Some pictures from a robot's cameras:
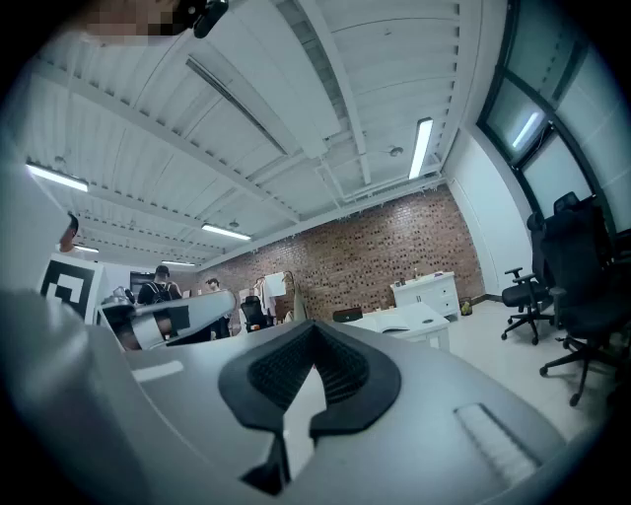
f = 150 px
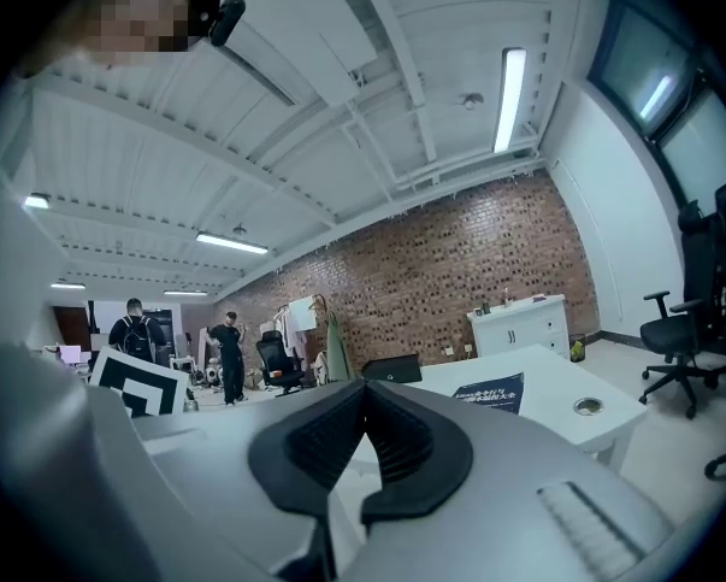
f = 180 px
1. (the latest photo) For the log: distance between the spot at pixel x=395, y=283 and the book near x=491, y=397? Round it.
~2.2 meters
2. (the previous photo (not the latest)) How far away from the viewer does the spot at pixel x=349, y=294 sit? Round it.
~2.8 meters
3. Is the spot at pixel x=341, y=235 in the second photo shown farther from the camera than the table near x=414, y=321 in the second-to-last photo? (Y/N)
Y
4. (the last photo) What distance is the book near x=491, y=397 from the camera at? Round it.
~0.3 meters
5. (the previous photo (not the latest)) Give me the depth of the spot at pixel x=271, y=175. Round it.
~2.2 meters
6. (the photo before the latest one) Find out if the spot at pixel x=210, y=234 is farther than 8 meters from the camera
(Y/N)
N
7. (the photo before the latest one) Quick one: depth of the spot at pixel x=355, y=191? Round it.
~2.6 meters
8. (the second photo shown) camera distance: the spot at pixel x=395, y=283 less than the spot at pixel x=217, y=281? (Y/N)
Y
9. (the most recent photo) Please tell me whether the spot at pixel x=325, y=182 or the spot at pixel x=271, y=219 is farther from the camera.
the spot at pixel x=271, y=219
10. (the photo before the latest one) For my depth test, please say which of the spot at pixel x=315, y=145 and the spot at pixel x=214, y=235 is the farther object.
the spot at pixel x=214, y=235
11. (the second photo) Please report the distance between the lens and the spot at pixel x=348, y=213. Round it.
~2.9 meters
